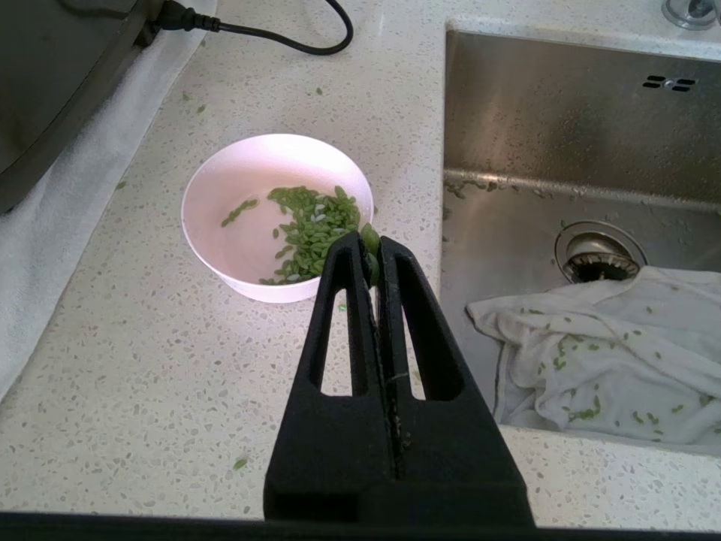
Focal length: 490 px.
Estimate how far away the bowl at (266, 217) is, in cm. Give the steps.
Actual size ~ 11.5 cm
Edges: (221, 278), (323, 142)
Size in the image = sqrt((323 - 221)**2 + (278 - 142)**2) = 170 px
Depth = focal length * actual size / size in the image = 490 * 11.5 / 170 = 33.1 cm
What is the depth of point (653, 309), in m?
0.520
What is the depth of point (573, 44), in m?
0.487
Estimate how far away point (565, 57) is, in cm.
49.6
